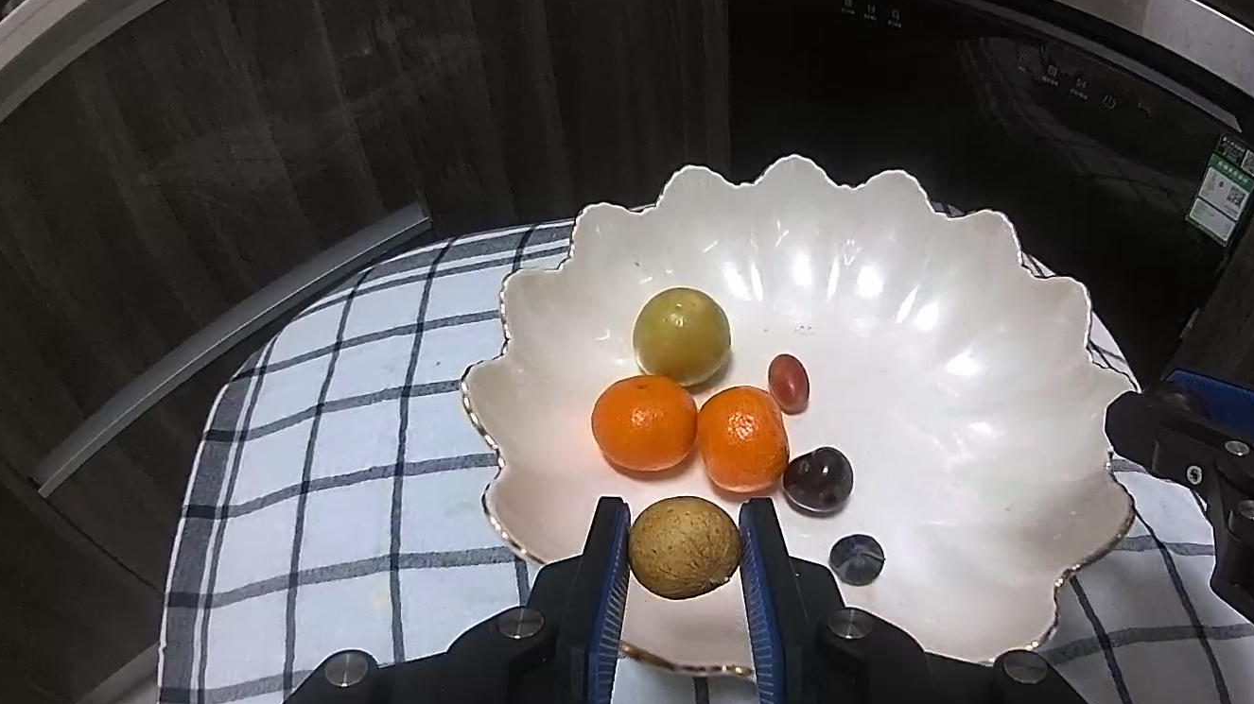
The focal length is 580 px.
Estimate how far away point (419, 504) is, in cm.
25.8
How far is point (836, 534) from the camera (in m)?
0.236
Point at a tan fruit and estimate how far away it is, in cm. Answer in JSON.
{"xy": [684, 548], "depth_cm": 10.7}
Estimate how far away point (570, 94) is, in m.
0.592
